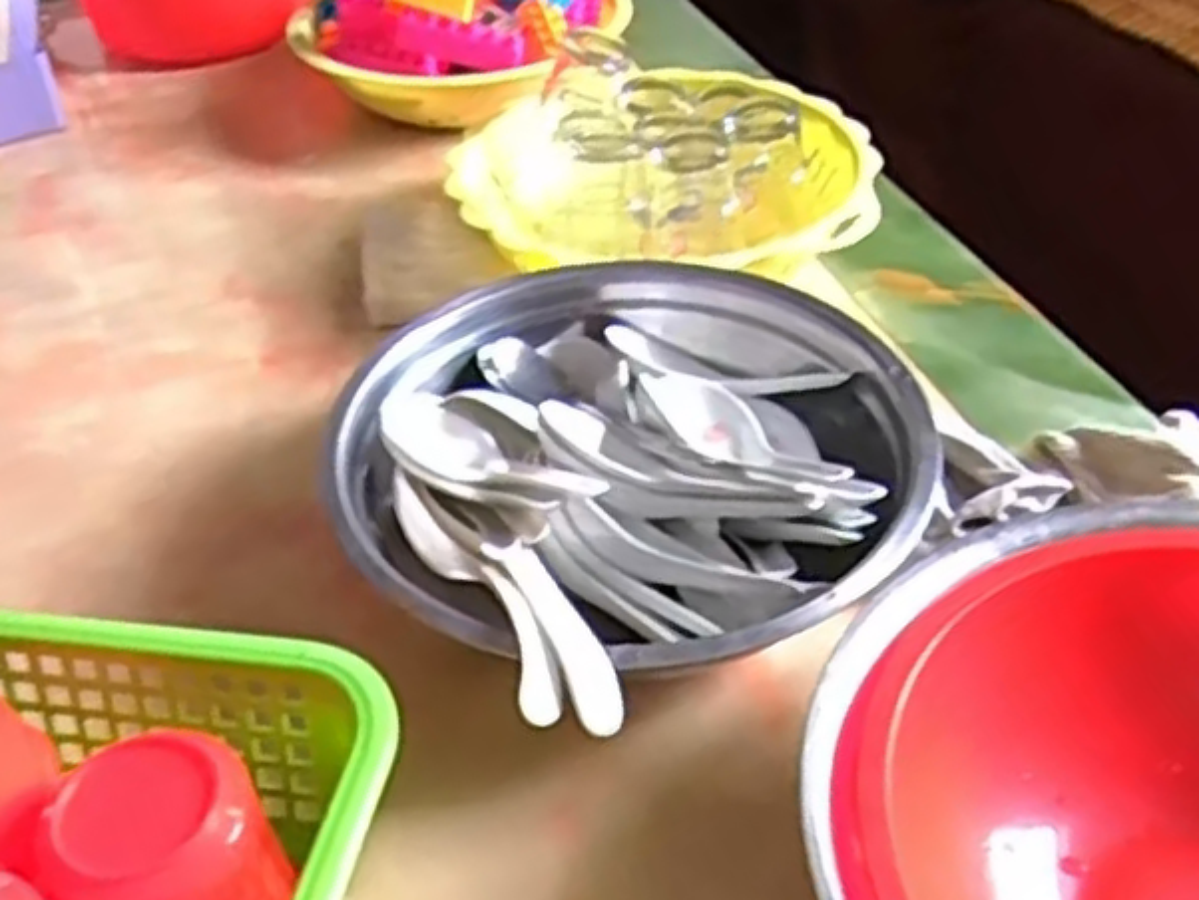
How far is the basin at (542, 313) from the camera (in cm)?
55.1
